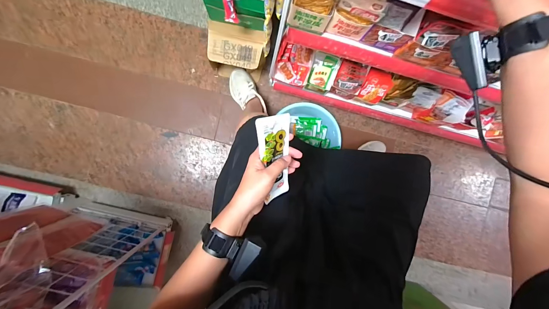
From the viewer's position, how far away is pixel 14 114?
94.2cm

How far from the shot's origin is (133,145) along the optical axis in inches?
37.75

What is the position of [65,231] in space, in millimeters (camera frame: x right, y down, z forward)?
(-462, 170, 514)

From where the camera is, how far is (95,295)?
57.1 centimetres

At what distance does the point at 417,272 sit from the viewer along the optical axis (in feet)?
3.451

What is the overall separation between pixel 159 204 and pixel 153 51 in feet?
2.091

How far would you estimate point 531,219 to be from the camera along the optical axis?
0.230 meters

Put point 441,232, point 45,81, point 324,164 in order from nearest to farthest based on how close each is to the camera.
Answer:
point 324,164 → point 45,81 → point 441,232

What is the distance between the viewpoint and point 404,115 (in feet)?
3.117

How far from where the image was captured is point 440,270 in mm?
1050

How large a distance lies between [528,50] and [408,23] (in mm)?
399

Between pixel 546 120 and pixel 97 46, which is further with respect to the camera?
pixel 97 46

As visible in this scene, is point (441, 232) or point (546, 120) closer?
point (546, 120)

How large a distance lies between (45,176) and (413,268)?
1610 mm

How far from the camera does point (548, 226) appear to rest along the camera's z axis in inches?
8.53

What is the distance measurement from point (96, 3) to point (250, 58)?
692 mm

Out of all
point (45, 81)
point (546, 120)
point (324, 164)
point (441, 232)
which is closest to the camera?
point (546, 120)

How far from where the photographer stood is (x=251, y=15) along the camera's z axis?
718mm

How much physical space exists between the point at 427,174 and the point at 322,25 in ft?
1.459

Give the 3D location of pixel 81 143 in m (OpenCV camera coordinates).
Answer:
(-0.777, -0.045, 0.937)

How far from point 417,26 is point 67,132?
124.2 cm

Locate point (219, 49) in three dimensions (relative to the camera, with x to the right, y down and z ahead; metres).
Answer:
(-0.189, -0.364, 0.808)

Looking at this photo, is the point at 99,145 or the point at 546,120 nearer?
the point at 546,120
